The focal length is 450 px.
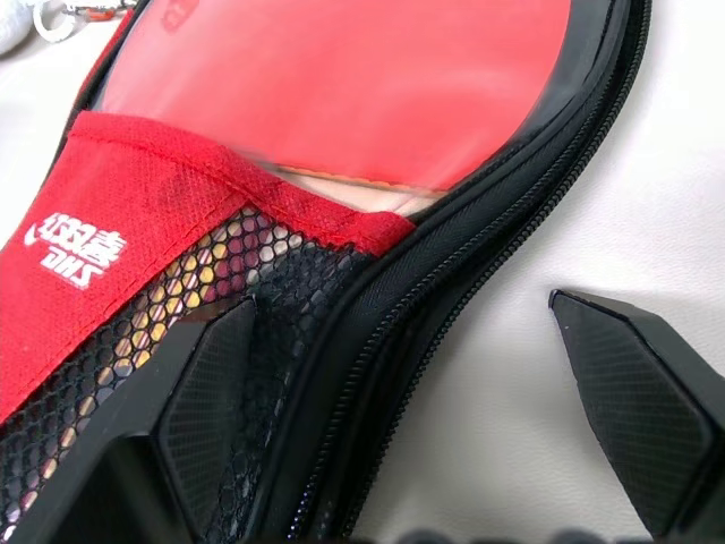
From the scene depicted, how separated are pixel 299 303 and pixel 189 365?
0.03 m

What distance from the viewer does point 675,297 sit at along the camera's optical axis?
0.321ft

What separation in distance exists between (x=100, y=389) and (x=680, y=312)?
129 millimetres

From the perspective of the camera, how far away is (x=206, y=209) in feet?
0.35

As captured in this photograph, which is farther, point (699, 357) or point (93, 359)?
point (93, 359)

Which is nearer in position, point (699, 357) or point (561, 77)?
point (699, 357)

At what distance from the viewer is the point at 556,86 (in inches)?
4.36

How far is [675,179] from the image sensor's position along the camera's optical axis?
4.21 inches

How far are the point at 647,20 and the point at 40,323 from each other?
0.17m

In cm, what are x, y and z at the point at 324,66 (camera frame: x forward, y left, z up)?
(12.8, 0.9, 5.9)

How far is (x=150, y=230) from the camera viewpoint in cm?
10.8

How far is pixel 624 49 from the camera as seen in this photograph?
0.377ft

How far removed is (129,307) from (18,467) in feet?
0.13

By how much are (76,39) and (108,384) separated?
193 millimetres

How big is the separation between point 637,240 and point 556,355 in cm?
3.3

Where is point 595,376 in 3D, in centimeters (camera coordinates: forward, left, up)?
(8.4, -4.5, -2.0)

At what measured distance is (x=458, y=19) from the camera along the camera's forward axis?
4.91 inches

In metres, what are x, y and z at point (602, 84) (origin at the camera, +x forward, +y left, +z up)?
(0.111, -0.061, 0.047)

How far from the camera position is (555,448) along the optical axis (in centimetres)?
9.4

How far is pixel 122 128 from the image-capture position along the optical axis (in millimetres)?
122
